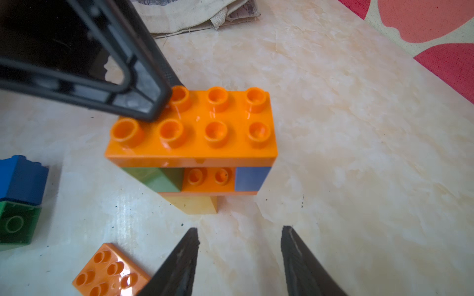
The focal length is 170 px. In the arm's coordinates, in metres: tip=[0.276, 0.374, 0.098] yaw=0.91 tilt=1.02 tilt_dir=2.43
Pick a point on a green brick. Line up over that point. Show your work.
Green brick: at (162, 181)
Where the gripper would land: (232, 243)
Error right in the image: about -0.042 m
Error up in the image: about 0.022 m
Image right, in the arm's axes = (cos(yaw), sin(yaw)) = (cos(0.91), sin(0.91)) = (0.614, 0.790)
Image up, in the arm's axes = (-sin(yaw), cos(yaw)) = (-0.790, 0.614)
Move = error right * image right + error up * image up = -0.042 * (0.614, 0.790) + 0.022 * (-0.790, 0.614) = (-0.043, -0.020) m
Goal = tip + move = (0.276, 0.374) + (-0.043, -0.020) = (0.233, 0.354) m
Length of the move = sqrt((-0.043)^2 + (-0.020)^2) = 0.047 m
Lined up to begin with (within 0.02 m)? 0.047 >= 0.02, so no
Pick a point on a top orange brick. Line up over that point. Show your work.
Top orange brick: at (213, 127)
Where the gripper would land: (232, 243)
Error right in the image: about -0.015 m
Error up in the image: about 0.030 m
Image right, in the arm's axes = (cos(yaw), sin(yaw)) = (cos(0.91), sin(0.91)) = (0.614, 0.790)
Image up, in the arm's axes = (-sin(yaw), cos(yaw)) = (-0.790, 0.614)
Move = error right * image right + error up * image up = -0.015 * (0.614, 0.790) + 0.030 * (-0.790, 0.614) = (-0.033, 0.007) m
Goal = tip + move = (0.276, 0.374) + (-0.033, 0.007) = (0.243, 0.381) m
Length of the move = sqrt((-0.033)^2 + 0.007^2) = 0.034 m
Lined up to begin with (within 0.02 m)? 0.034 >= 0.02, so no
